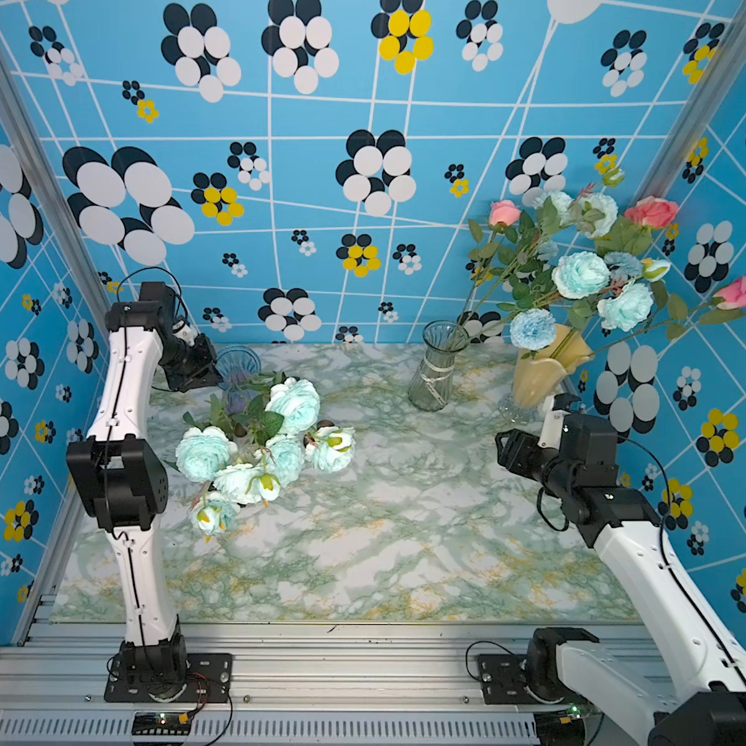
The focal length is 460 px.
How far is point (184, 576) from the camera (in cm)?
86.0
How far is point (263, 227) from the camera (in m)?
1.00
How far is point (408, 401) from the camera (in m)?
1.12
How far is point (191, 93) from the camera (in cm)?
79.7
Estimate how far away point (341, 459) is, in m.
0.62
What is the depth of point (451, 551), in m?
0.90
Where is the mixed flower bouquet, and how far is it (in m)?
(559, 269), 0.703 m
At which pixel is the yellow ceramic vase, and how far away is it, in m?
(538, 373), 0.941 m
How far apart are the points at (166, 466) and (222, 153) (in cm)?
65.8
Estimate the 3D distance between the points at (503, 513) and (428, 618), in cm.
27.1
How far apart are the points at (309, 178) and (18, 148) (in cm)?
53.6
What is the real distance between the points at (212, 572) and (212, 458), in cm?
37.7
